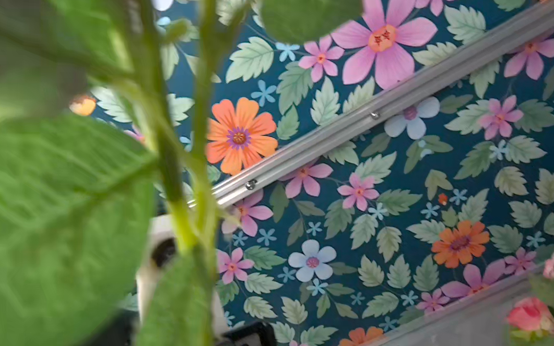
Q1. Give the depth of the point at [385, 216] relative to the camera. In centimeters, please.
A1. Roughly 61.4 centimeters.

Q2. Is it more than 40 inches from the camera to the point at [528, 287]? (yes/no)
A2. No.

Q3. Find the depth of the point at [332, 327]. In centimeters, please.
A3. Roughly 70.8 centimeters.

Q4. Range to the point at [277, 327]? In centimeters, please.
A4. Roughly 70.2 centimeters.

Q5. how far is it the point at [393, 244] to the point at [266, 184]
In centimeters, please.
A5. Roughly 26.8 centimeters.

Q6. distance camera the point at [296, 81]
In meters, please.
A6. Roughly 0.508 meters.

